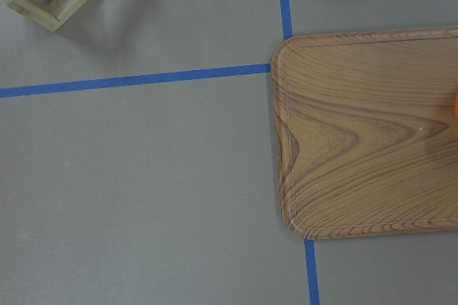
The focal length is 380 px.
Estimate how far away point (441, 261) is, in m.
0.408
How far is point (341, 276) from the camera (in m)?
0.407
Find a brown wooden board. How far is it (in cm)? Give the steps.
Position in the image: (379, 160)
Edges: (395, 32), (407, 231)
Size in the image = √((407 − 395)² + (231 − 32)²) = 199 px
Actual size ≈ 21.3 cm
Distance = focal length × actual size ÷ size in the image = 380 × 21.3 ÷ 199 = 40.7 cm
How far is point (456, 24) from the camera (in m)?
0.419
